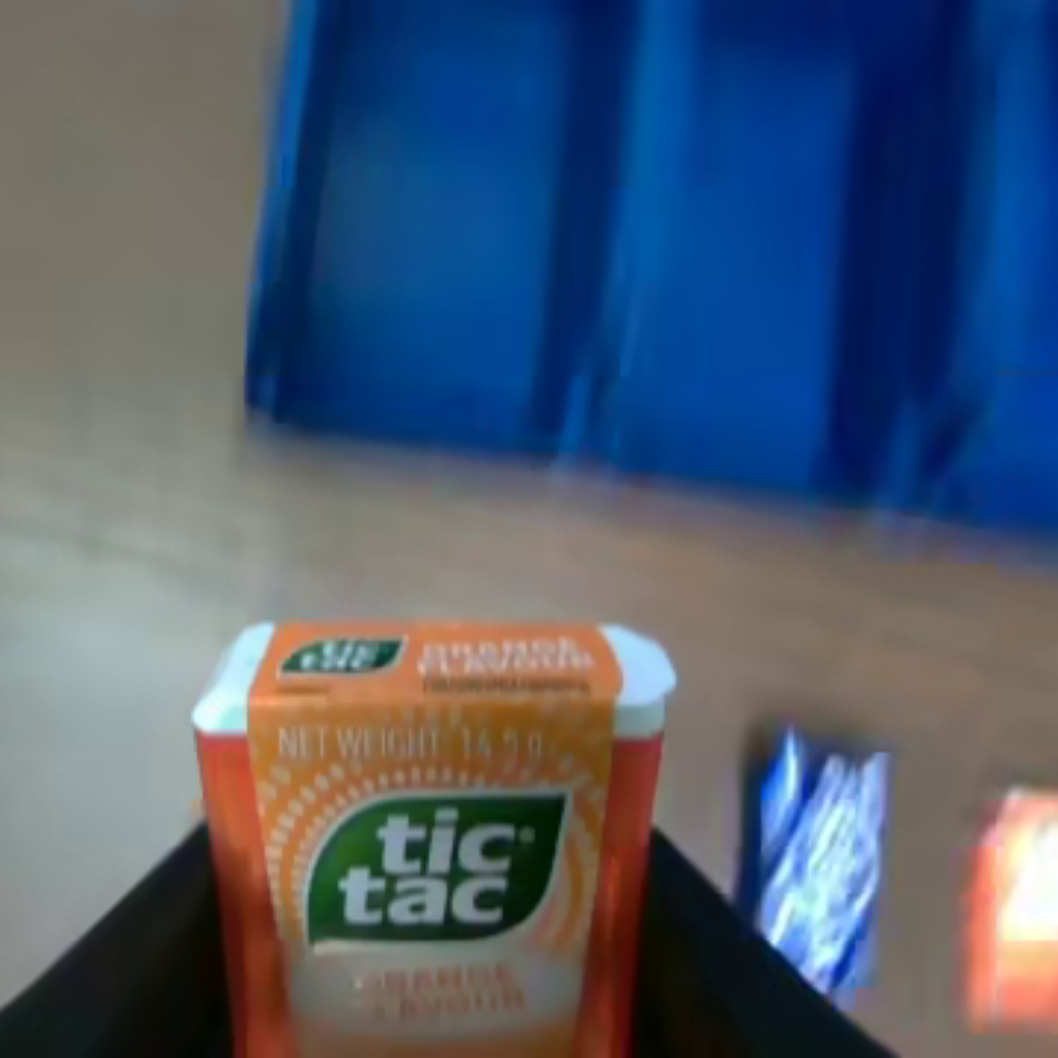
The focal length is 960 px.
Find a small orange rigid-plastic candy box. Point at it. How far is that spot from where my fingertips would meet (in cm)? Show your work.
Where the fingertips would meet: pixel (413, 884), depth ~ 9.6 cm
Small orange rigid-plastic candy box: pixel (427, 753), depth ~ 6.8 cm
Forward = object depth - fingertip depth = 6.8 - 9.6 = -2.8 cm
Right of the fingertips ~ 0.1 cm
Down from the fingertips ~ -2.0 cm
Total distance = sqrt(forward**2 + right**2 + down**2) = sqrt((-2.8)**2 + 0.1**2 + (-2.0)**2) = 3.4 cm
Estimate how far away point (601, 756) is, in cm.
6.9
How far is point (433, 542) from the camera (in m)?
0.304
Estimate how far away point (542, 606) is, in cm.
30.6
